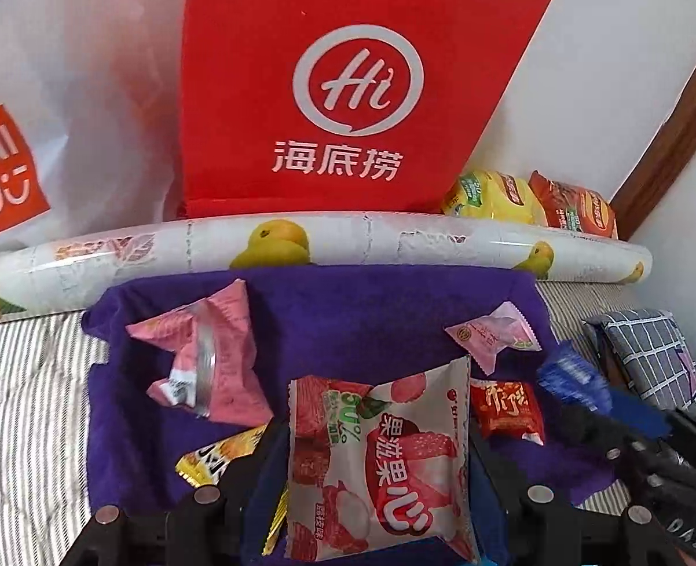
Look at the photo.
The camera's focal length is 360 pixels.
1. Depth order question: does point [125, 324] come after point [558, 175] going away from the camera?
Nope.
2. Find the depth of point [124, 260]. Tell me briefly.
Relative to the camera, point [124, 260] sits at a depth of 19.9 cm.
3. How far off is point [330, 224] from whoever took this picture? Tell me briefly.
Seen from the camera, point [330, 224] lies at a depth of 24.3 cm.
